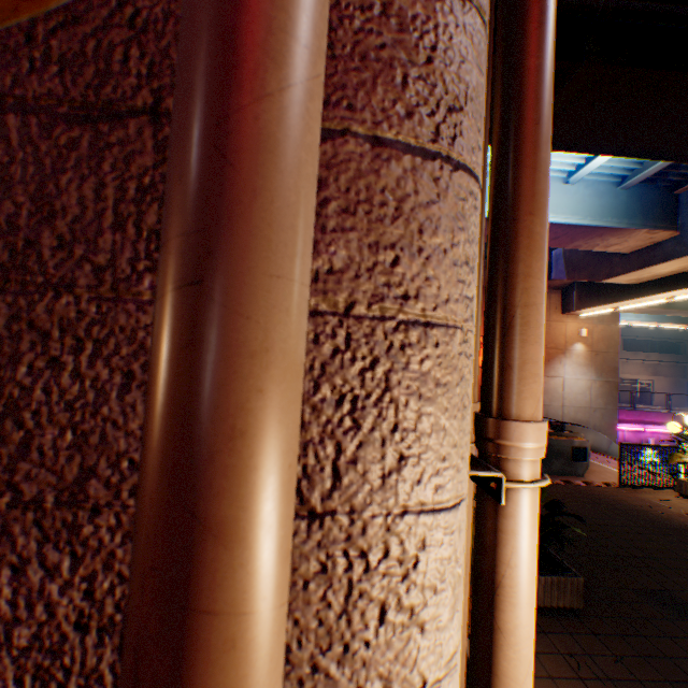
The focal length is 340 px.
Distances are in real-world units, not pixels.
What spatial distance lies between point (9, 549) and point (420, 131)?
120 cm

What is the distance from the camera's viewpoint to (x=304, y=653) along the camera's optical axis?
0.68 meters

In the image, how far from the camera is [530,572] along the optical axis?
3.74 ft

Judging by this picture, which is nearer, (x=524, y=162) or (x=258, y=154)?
(x=258, y=154)

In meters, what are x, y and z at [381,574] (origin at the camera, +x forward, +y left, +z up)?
(0.71, -0.08, -0.48)

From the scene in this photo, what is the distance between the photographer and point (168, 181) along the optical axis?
1.33ft

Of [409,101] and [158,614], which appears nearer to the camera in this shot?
[158,614]

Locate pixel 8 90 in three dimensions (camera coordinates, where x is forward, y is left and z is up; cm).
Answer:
(71, 69, 52)

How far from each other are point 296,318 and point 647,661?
5646 millimetres

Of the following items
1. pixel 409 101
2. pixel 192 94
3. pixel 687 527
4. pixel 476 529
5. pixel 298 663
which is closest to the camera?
pixel 192 94

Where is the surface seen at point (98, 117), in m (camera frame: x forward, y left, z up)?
(0.71, 0.51, 0.47)

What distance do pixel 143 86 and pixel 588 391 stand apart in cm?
2239

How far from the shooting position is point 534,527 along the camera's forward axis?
3.79 ft

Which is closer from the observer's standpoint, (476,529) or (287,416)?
(287,416)

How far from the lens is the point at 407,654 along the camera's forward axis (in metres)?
0.73

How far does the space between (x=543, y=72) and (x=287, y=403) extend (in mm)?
1522

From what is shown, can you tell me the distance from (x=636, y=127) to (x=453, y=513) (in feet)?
29.2

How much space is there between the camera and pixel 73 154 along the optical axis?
705 millimetres

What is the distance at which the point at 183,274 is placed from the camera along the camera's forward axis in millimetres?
372

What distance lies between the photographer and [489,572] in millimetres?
1161

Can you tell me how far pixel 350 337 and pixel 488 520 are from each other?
2.98ft

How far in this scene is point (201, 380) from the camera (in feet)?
1.18

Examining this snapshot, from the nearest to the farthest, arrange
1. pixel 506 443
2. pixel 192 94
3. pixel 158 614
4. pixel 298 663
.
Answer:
pixel 158 614 < pixel 192 94 < pixel 298 663 < pixel 506 443
